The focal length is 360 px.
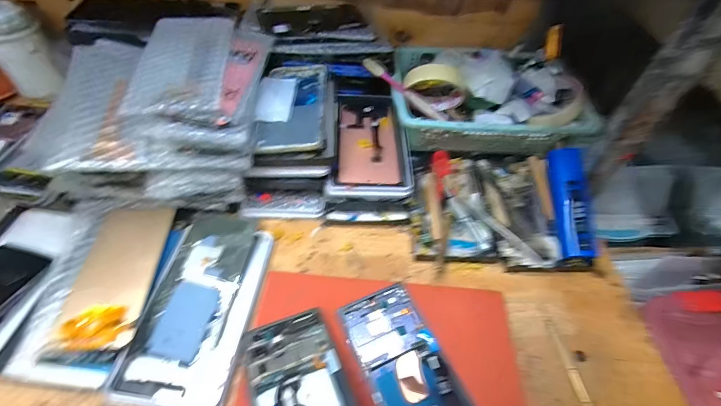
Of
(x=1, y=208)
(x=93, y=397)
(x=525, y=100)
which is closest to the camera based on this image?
(x=93, y=397)

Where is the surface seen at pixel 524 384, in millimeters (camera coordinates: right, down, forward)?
(154, 170, 336)

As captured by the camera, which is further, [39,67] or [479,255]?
[39,67]

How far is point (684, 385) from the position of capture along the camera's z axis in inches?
14.69

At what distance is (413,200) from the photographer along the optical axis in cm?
45.3

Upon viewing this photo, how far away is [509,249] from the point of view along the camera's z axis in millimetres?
414

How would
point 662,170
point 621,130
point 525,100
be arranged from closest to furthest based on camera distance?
point 621,130 → point 525,100 → point 662,170

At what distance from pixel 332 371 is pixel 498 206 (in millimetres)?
281

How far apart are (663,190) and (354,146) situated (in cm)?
52.0

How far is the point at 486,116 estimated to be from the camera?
0.512 m

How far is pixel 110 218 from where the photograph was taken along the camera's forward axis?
15.59 inches

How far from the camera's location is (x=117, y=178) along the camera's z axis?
0.404m

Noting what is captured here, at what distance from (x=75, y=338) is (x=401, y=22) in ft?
1.763

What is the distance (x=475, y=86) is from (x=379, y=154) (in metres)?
0.156

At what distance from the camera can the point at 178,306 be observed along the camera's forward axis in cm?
36.0

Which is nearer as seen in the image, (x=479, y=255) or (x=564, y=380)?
(x=564, y=380)

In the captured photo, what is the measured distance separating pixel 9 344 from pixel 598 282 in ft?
1.927

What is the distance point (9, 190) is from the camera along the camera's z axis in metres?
0.415

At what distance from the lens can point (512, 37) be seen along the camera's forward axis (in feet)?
1.804

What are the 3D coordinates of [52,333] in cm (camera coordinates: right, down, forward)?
(-28.0, 11.8, 32.5)

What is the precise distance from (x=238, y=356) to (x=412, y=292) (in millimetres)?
183

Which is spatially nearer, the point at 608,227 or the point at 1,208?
the point at 1,208

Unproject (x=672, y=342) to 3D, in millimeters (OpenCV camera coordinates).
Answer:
(342, 152, 393)
